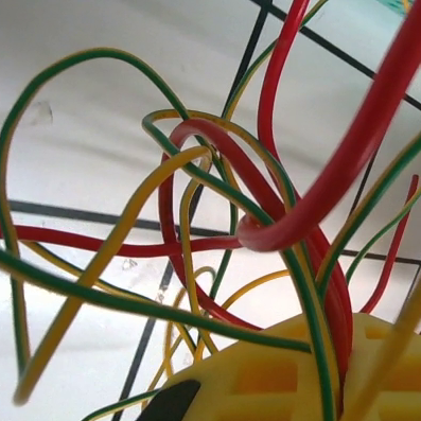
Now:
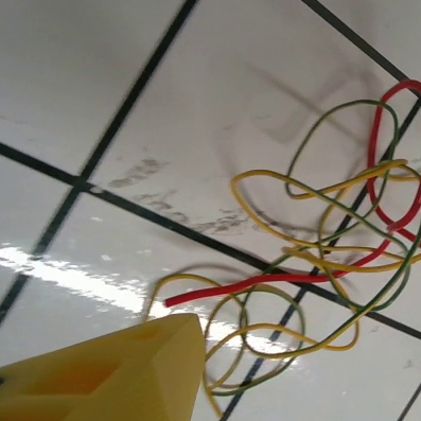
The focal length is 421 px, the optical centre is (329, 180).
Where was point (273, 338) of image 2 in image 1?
out of view
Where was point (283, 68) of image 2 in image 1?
out of view
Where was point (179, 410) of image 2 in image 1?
on the gripper
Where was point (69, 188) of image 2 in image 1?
out of view
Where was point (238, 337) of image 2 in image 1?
out of view
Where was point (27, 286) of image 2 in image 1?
out of view
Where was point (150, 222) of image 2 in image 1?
out of view
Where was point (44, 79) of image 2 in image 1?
out of view
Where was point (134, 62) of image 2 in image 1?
out of view
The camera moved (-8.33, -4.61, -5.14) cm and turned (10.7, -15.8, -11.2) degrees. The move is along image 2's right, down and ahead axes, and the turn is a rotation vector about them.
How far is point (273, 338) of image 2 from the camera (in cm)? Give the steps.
In image 1: out of view, so can't triangulate
Depth ≈ 18.9 cm
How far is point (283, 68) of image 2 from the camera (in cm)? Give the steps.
In image 1: out of view, so can't triangulate
Depth ≈ 16.1 cm
